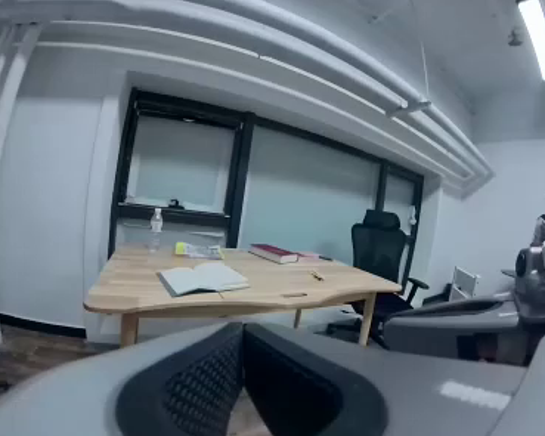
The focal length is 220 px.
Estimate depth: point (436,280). 316.8 cm
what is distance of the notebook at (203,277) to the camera 80.1 cm
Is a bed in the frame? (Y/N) N
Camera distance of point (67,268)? 103.3 cm
